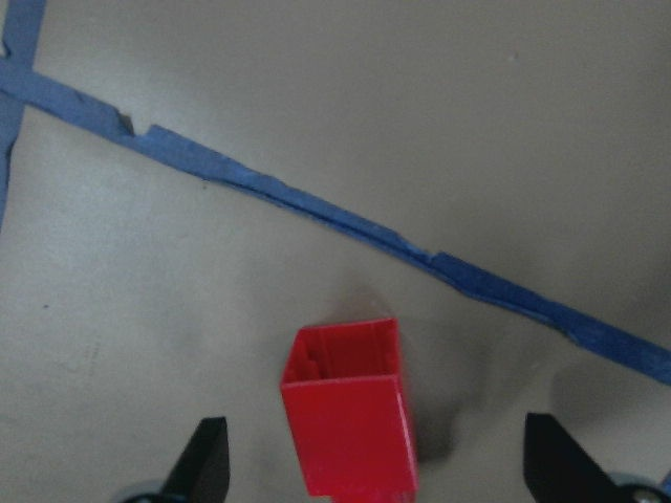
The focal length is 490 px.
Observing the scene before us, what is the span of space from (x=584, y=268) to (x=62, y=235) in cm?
15.6

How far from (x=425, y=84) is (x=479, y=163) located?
0.026 metres

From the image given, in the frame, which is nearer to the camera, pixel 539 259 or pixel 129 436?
pixel 539 259

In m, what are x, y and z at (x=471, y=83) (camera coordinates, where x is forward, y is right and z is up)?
(0.126, 0.034, 0.043)

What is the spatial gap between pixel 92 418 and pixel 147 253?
0.068 meters

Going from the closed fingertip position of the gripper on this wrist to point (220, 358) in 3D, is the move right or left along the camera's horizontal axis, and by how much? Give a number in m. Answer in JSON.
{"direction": "left", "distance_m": 0.050}

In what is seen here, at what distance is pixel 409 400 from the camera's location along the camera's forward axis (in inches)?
6.16

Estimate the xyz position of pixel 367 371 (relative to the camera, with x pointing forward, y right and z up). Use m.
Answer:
(0.139, 0.008, -0.034)

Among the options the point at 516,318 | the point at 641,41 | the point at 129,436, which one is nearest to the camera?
the point at 641,41

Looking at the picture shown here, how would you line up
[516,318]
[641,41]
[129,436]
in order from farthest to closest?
[129,436] → [516,318] → [641,41]

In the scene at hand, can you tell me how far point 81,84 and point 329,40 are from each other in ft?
0.232

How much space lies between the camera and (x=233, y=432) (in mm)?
167

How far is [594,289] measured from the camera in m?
0.139

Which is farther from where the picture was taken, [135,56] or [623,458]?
[623,458]

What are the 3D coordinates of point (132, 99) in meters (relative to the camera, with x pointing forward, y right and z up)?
(0.136, -0.057, 0.042)

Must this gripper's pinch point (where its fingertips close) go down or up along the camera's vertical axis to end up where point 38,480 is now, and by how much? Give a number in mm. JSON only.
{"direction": "down", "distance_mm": 29}

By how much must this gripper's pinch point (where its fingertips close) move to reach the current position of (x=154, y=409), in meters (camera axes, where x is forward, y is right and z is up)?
(0.007, -0.075, 0.003)

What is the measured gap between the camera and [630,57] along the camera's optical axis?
0.120 metres

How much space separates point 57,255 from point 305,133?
0.088 meters

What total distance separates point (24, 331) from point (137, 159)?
0.245 feet

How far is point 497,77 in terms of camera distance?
0.125 m

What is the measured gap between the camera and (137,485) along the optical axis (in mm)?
179

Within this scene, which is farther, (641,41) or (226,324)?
(226,324)

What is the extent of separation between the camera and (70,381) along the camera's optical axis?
6.59 inches

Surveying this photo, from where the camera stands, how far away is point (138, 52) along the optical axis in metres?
0.132

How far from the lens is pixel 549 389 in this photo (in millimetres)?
150

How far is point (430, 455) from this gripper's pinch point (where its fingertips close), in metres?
0.022
